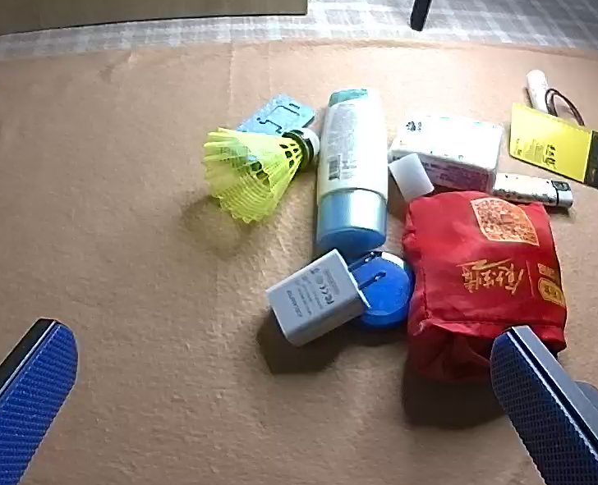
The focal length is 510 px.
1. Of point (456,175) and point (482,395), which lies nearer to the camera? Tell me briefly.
Point (482,395), it seems.
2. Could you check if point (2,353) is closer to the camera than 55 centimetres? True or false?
True
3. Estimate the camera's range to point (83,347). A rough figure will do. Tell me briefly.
Somewhere near 28 centimetres.
